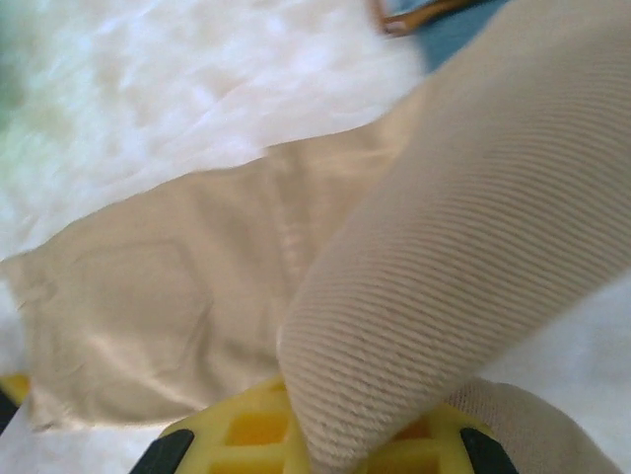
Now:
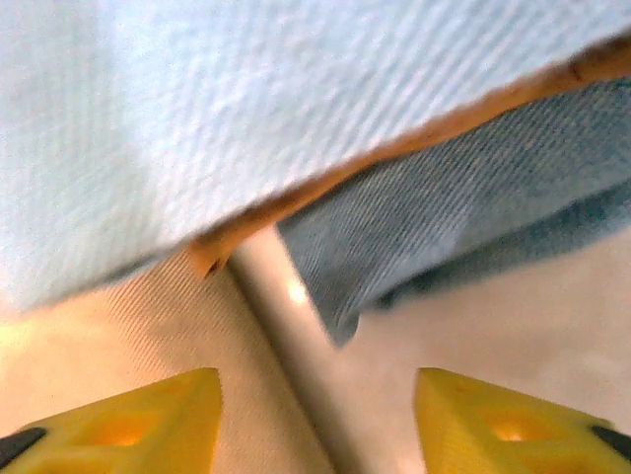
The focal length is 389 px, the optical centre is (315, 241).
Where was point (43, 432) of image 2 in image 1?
on the gripper
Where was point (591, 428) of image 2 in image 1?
on the gripper
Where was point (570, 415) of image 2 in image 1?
on the gripper
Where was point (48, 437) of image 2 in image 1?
on the gripper
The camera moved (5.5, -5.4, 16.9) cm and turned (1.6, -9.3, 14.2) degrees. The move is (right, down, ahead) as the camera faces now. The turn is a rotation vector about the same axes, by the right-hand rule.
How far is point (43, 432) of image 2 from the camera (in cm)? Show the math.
Match in image 1: it moves with the camera, so can't triangulate
Depth ~ 6.3 cm
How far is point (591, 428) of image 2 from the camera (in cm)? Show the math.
Match in image 1: it moves with the camera, so can't triangulate
Depth ~ 6.3 cm
